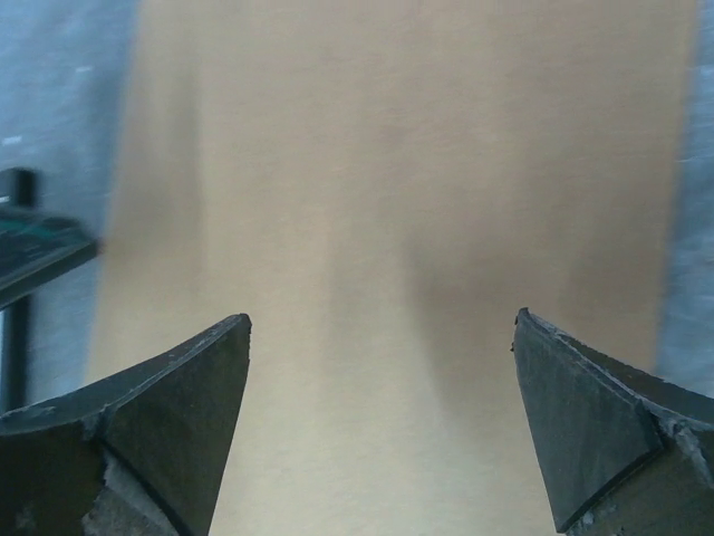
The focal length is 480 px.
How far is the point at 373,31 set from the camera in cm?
21.7

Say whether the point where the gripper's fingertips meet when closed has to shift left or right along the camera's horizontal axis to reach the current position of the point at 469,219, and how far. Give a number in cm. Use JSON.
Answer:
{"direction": "right", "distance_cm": 3.7}

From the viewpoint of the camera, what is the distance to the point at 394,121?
0.681ft

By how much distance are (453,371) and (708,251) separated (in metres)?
0.096

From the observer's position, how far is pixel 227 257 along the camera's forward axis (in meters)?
0.254

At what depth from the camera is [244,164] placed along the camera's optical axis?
0.252 meters

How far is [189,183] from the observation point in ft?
0.896

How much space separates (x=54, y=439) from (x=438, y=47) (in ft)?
0.629

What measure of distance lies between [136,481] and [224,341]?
46 millimetres

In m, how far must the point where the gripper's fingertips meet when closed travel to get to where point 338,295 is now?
0.069

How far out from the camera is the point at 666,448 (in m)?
0.065

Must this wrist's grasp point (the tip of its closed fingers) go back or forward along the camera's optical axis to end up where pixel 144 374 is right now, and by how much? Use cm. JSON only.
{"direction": "back", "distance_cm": 5.2}

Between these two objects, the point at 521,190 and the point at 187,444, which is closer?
the point at 187,444

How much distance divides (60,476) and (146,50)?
301 mm

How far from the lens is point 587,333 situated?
6.37 inches

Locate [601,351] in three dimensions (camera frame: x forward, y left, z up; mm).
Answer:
(159, -84, -28)

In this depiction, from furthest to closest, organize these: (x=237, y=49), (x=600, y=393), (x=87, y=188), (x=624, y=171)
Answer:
(x=87, y=188) > (x=237, y=49) > (x=624, y=171) > (x=600, y=393)

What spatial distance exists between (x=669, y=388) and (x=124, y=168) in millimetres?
309

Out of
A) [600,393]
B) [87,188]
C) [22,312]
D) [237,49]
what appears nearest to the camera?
[600,393]

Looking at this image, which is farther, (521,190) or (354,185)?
(354,185)

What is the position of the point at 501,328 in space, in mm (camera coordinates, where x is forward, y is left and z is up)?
(177, -54, -23)

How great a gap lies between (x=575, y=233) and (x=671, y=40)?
71 mm

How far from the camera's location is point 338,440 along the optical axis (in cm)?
21.0

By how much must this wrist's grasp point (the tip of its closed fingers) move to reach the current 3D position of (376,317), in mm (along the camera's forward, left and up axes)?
(56, -1, -4)

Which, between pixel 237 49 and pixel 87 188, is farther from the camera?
pixel 87 188

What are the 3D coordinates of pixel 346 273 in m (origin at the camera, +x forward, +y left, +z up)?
(0.215, 0.004, -0.002)

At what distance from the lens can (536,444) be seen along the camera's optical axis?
0.124m
